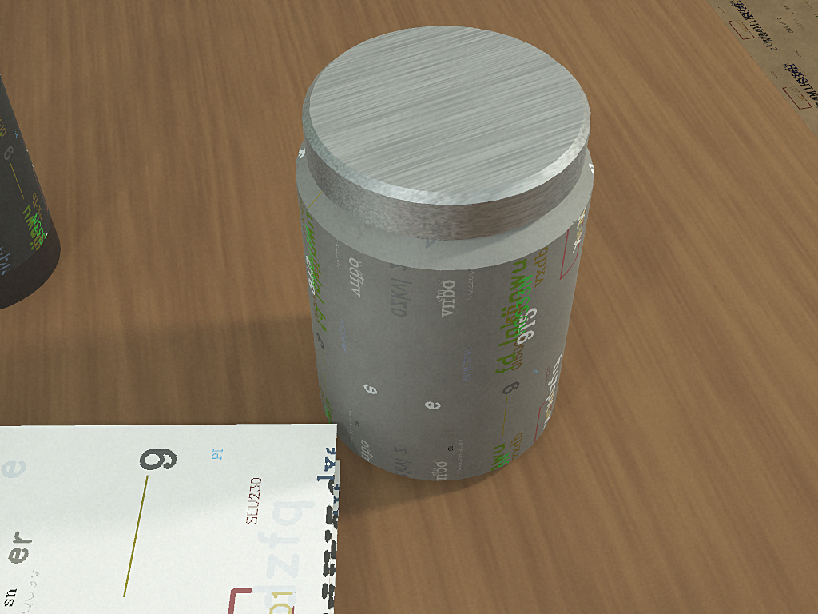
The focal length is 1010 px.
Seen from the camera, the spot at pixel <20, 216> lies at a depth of 34.9 centimetres.
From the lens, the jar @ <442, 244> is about 24.0 centimetres away.
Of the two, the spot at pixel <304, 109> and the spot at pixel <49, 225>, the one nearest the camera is the spot at pixel <304, 109>.
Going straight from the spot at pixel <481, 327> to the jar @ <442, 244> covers 2.9 centimetres.
